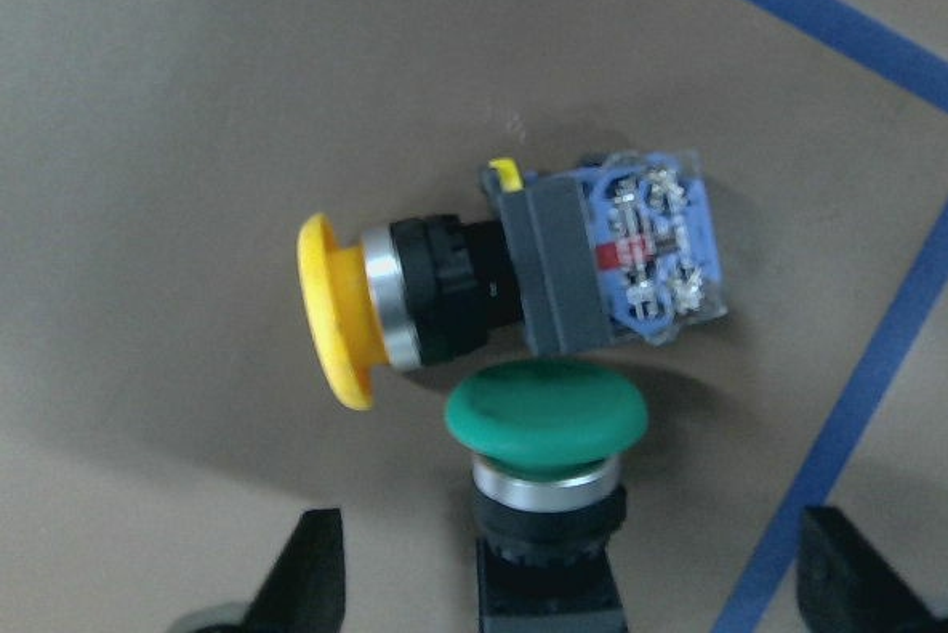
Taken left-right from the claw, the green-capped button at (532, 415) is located 10 mm left.
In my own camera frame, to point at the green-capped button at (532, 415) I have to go up.
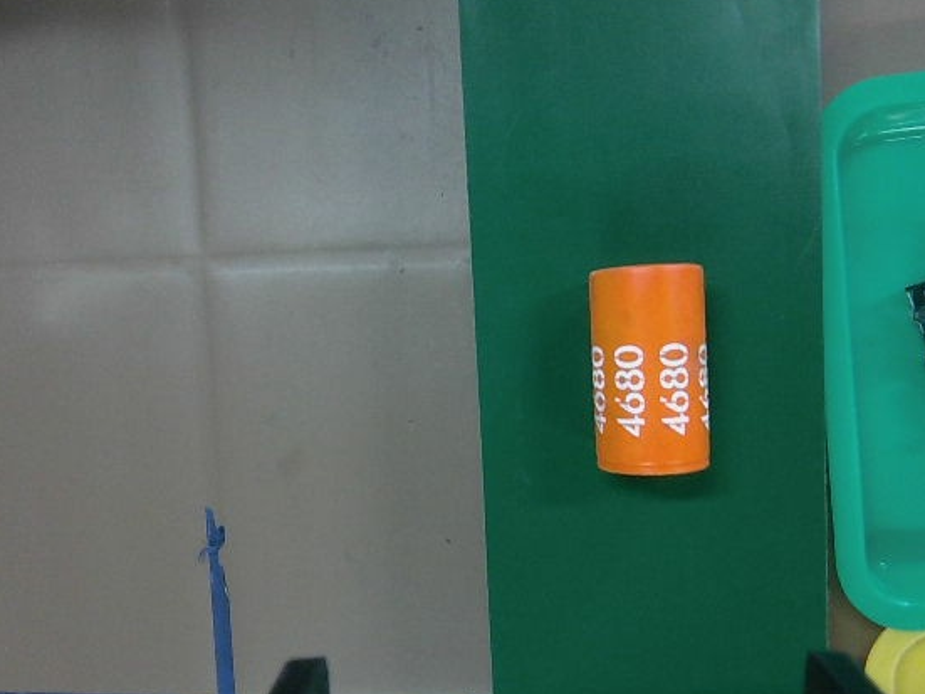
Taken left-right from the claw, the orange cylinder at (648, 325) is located 43 mm right.
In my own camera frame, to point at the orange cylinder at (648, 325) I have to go up.
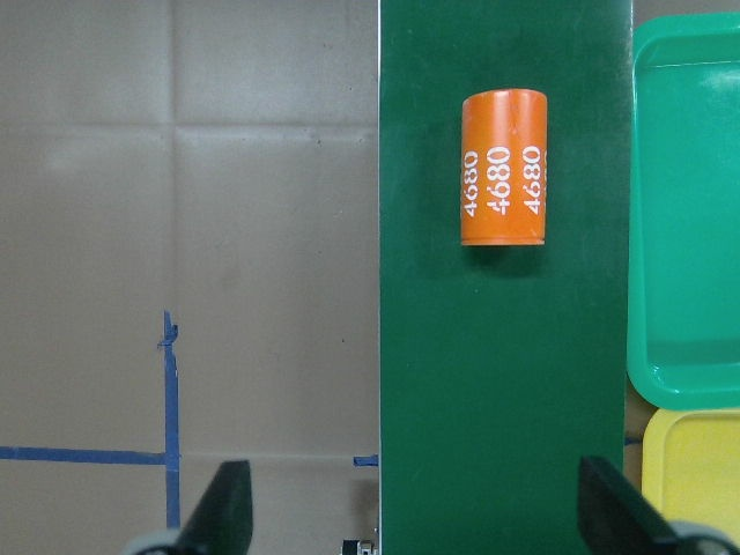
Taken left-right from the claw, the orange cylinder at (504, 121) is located 55 mm right.
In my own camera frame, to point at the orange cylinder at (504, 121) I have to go up.
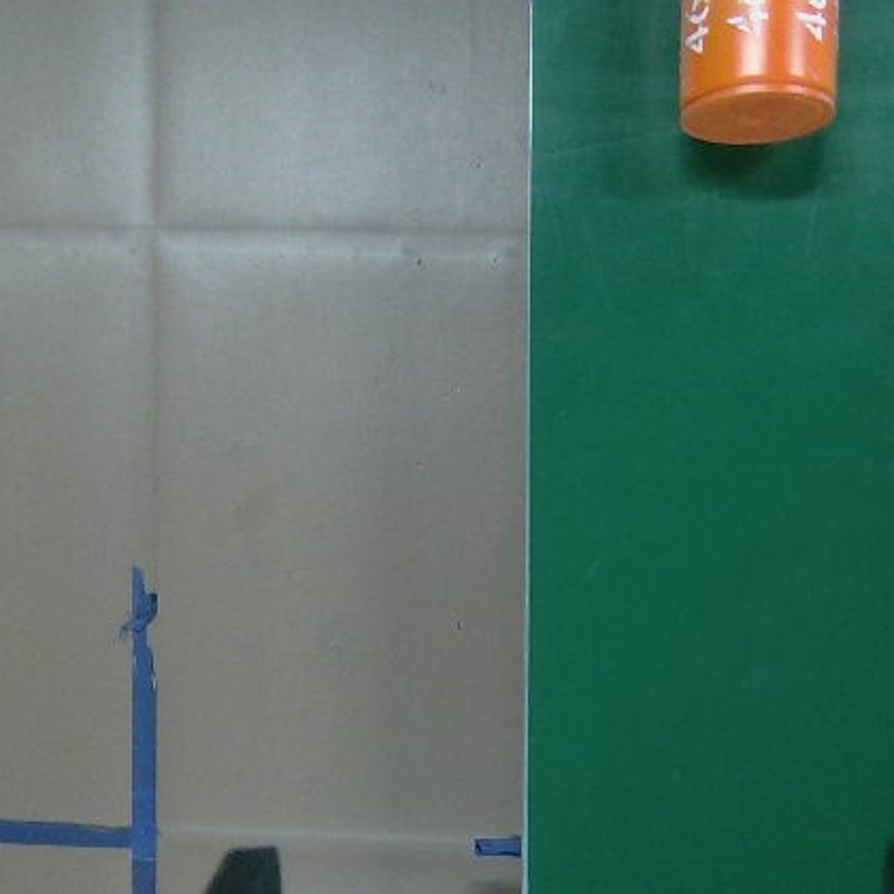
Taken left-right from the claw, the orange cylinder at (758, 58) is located 58 mm right.
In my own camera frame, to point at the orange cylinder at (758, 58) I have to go up.
